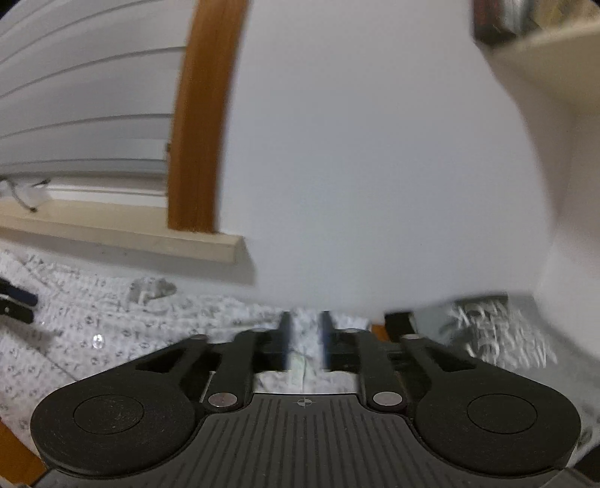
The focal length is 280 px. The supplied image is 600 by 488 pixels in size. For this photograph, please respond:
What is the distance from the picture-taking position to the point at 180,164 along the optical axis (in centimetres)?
32.2

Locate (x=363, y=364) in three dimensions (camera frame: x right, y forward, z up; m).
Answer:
(0.016, 0.073, -0.031)

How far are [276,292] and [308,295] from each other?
46 mm

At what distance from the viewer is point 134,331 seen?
0.917ft

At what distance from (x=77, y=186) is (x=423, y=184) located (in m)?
0.625

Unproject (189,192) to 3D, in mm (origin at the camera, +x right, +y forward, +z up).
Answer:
(-151, 335, 79)

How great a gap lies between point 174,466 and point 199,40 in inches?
15.79

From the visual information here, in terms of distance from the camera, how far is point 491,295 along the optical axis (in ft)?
1.301

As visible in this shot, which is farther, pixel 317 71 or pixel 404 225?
pixel 404 225

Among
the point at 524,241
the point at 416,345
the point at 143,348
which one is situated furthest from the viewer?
the point at 524,241

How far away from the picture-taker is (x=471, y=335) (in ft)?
1.081

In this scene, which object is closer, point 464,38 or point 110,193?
point 464,38

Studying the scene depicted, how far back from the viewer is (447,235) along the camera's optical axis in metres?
0.377

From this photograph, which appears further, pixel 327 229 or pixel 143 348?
pixel 327 229

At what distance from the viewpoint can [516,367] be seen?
254mm

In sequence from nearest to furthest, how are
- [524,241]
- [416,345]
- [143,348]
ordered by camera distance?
[416,345], [143,348], [524,241]

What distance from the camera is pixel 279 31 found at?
0.892 ft

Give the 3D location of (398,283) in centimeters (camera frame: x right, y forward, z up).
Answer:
(13.5, 40.0, -4.4)

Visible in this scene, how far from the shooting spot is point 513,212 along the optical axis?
36.6cm

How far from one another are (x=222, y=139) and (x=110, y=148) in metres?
0.253

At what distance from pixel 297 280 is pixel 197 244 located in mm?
145

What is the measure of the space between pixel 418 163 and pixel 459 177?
7.0 cm

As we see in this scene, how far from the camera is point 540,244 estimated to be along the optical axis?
38.5cm
